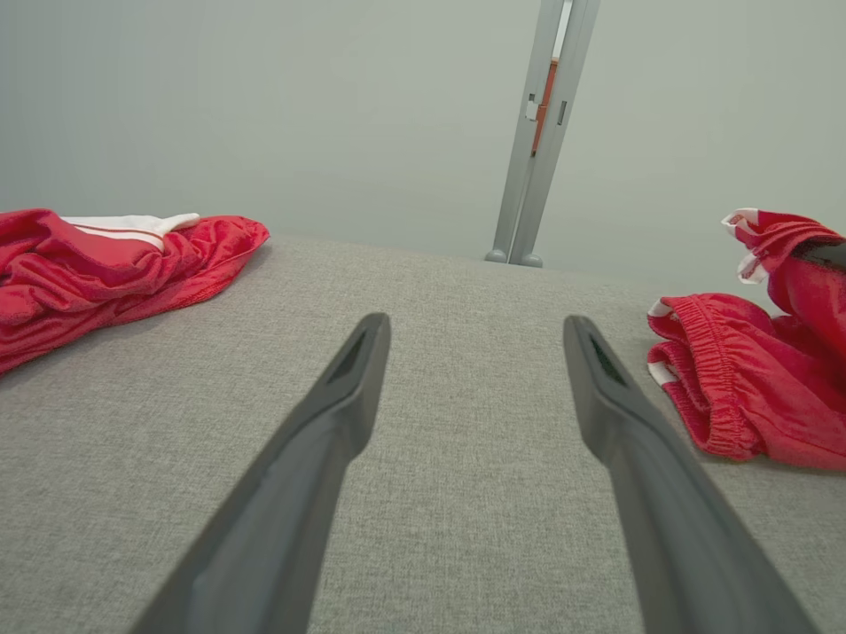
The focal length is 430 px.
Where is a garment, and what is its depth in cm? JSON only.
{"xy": [817, 399], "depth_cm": 23.8}
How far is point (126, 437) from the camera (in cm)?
21.1
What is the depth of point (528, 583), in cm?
18.3
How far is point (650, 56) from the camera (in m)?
0.63
